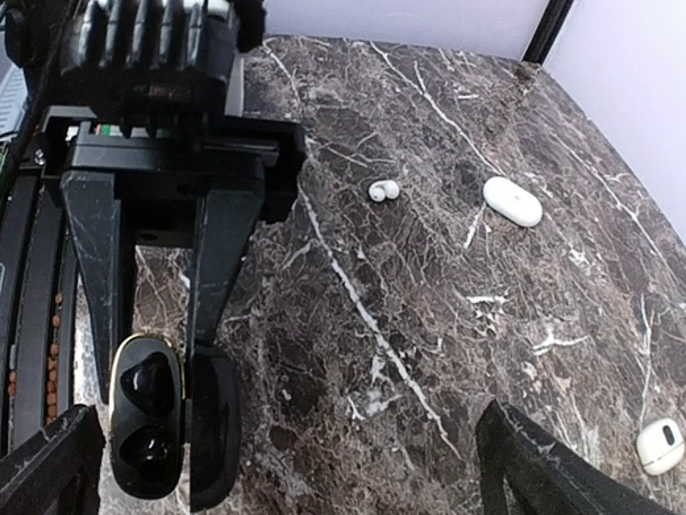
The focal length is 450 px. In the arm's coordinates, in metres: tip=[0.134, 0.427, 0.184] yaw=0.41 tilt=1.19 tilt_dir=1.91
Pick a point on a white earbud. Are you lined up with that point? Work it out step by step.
White earbud: pixel (382, 190)
Going straight down, the gripper lands at: (236, 502)
Offset right in the image ≈ 0.113 m
Offset up in the image ≈ 0.256 m
Image right, in the arm's axes = (cos(yaw), sin(yaw)) = (cos(0.41), sin(0.41)) = (0.917, 0.399)
Image up, in the arm's axes = (-sin(yaw), cos(yaw)) = (-0.399, 0.917)
Move = offset right × image right + offset up × image up = 0.113 × (0.917, 0.399) + 0.256 × (-0.399, 0.917) = (0.001, 0.280) m
Target = tip + move = (0.134, 0.427) + (0.001, 0.280) = (0.135, 0.707) m
Length of the move = √(0.001² + 0.280²) = 0.280 m
Lined up (within 0.02 m)? 0.280 ≥ 0.02, so no
